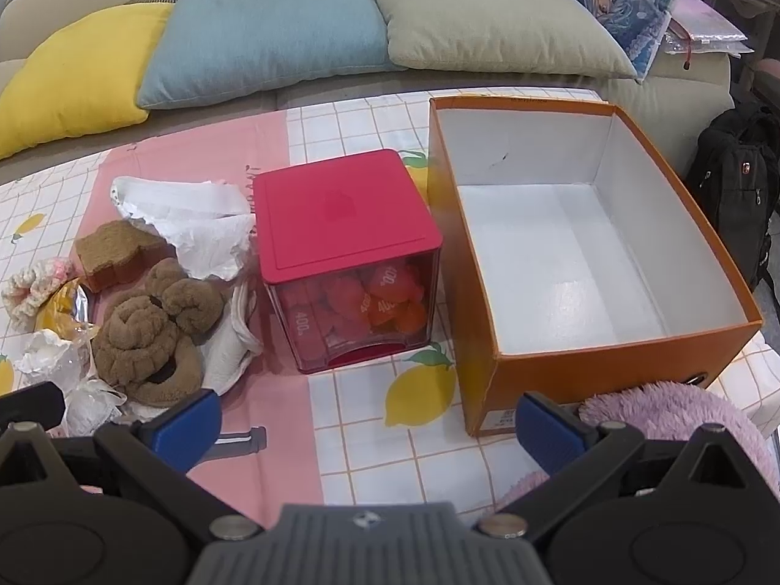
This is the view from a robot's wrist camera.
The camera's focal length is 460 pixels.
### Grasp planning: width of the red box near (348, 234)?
Probably around 11.6 centimeters.

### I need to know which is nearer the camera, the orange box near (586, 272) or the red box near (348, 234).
Pretty sure it's the red box.

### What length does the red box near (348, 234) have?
16.3 centimeters or so.

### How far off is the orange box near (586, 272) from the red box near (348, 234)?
My estimate is 25.8 centimeters.

